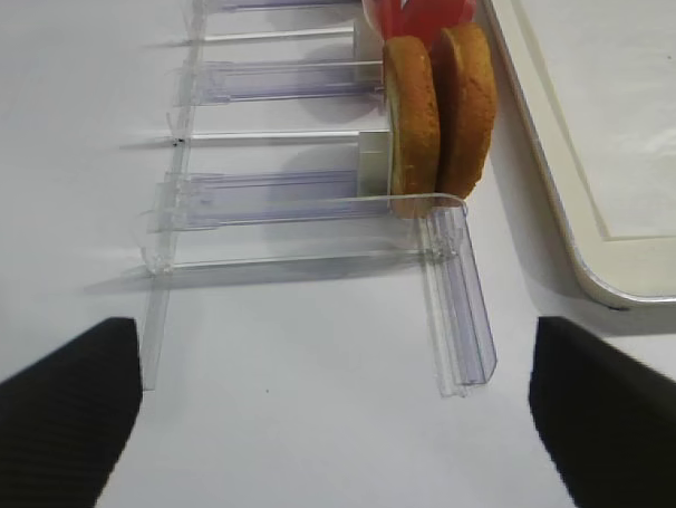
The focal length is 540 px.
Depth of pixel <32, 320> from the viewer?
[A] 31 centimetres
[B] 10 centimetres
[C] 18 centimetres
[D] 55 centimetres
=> A
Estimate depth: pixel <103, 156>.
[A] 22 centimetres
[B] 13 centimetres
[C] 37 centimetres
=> C
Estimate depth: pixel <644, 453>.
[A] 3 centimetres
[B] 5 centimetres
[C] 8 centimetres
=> C
